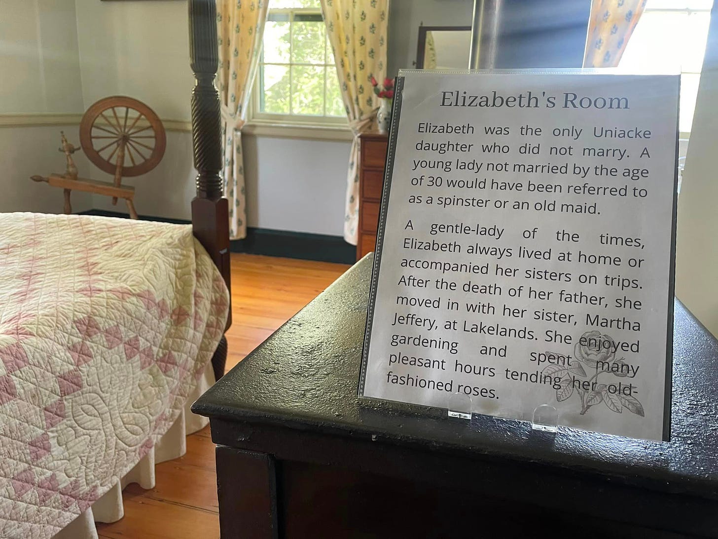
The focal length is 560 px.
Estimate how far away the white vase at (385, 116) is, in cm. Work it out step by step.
Endpoints: (386, 98), (381, 134)
Actual size: about 21.1 cm
Size in pixels = sqrt((386 - 381)^2 + (134 - 98)^2) = 36 px
Depth = focal length * actual size / size in pixels = 560 * 21.1 / 36 = 328.2 cm
